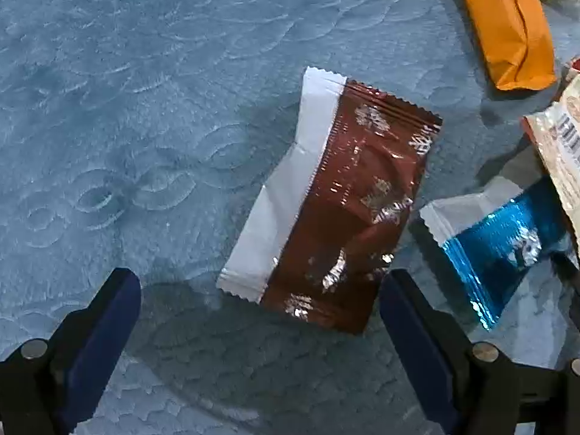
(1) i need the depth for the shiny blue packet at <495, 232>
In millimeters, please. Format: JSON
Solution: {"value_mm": 102}
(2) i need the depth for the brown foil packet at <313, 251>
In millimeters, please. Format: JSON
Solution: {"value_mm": 113}
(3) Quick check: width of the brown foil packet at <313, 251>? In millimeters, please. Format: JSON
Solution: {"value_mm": 45}
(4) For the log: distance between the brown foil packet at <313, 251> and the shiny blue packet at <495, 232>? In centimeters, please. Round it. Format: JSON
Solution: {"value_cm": 6}
